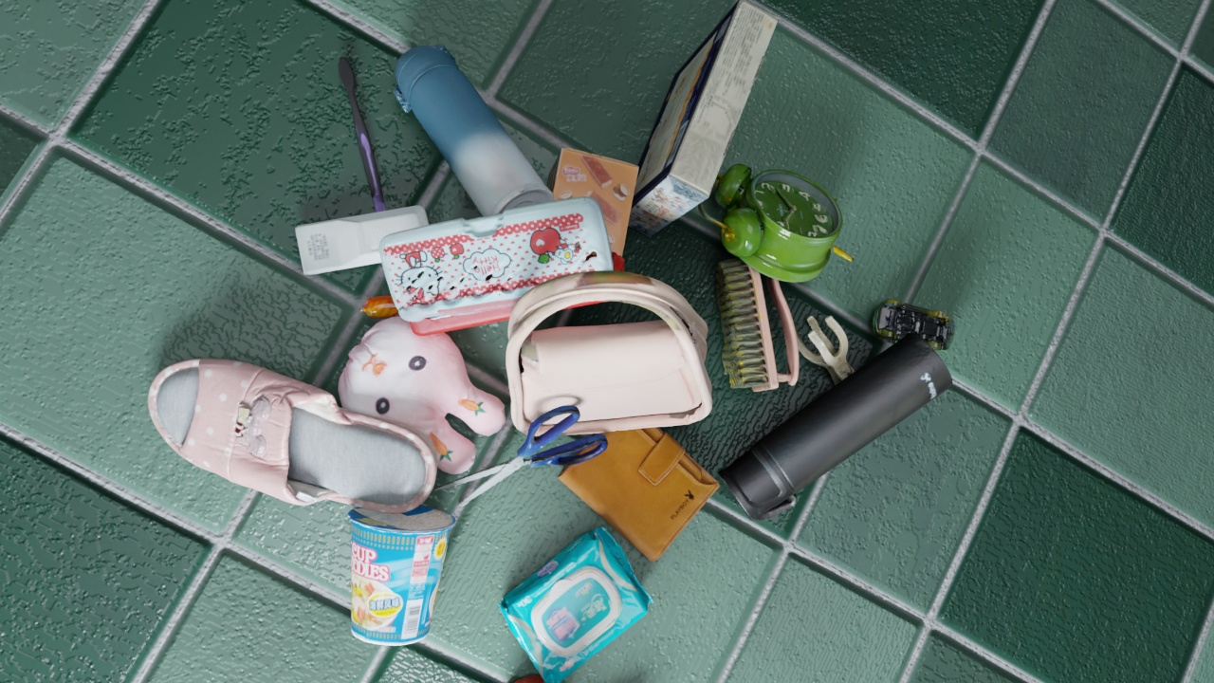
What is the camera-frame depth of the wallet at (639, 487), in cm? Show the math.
Edges: (562, 469), (661, 556)
True size parallel to the image plane ≈ 13.3 cm
Apparent size = √((661 − 562)² + (556 − 469)²) = 132 px
Focal length ≈ 870 px
Distance from the camera = focal length × true size ÷ apparent size = 870 × 13.3 ÷ 132 = 87.7 cm
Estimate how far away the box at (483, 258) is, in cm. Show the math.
Edges: (388, 287), (611, 245)
True size parallel to the image plane ≈ 20.2 cm
Apparent size = √((611 − 388)² + (287 − 245)²) = 227 px
Distance from the camera = focal length × true size ÷ apparent size = 870 × 20.2 ÷ 227 = 77.4 cm
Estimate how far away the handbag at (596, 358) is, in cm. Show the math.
Edges: (505, 352), (706, 352)
True size parallel to the image plane ≈ 17.7 cm
Apparent size = 706 − 505 = 201 px
Distance from the camera = focal length × true size ÷ apparent size = 870 × 17.7 ÷ 201 = 76.6 cm
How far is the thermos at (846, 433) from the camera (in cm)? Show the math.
Edges: (735, 500), (937, 352)
True size parallel to the image plane ≈ 25.4 cm
Apparent size = √((937 − 735)² + (500 − 352)²) = 250 px
Distance from the camera = focal length × true size ÷ apparent size = 870 × 25.4 ÷ 250 = 88.4 cm
